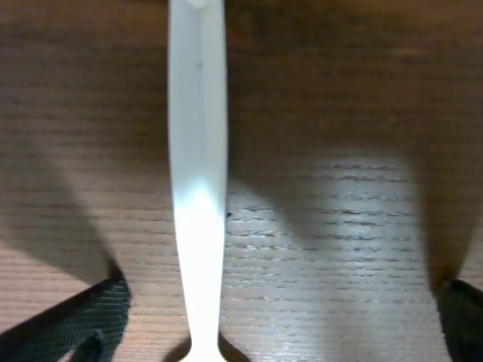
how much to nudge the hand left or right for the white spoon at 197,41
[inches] Something like 0.5 in to the left.
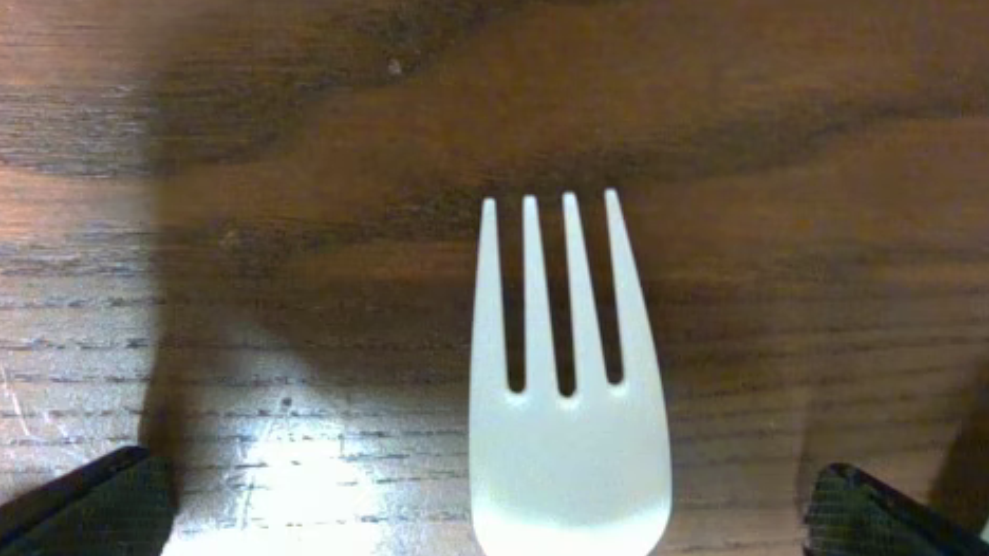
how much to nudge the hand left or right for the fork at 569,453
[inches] Something like 0.5 in to the right.
